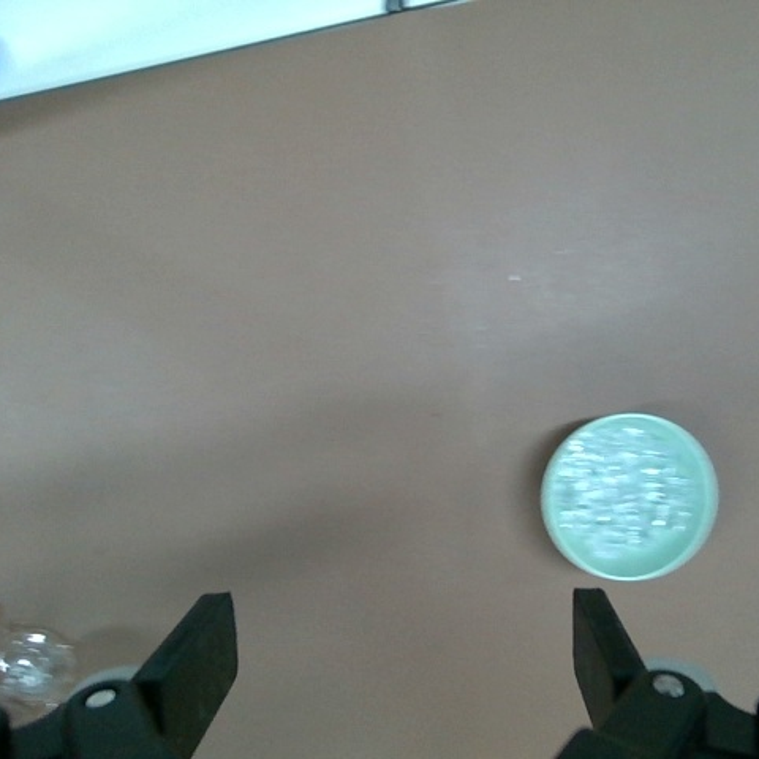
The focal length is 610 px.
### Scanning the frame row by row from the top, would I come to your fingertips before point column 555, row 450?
no

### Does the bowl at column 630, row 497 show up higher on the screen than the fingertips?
yes

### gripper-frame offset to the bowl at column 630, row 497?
6.7 inches right; 3.0 inches down; 13.4 inches forward

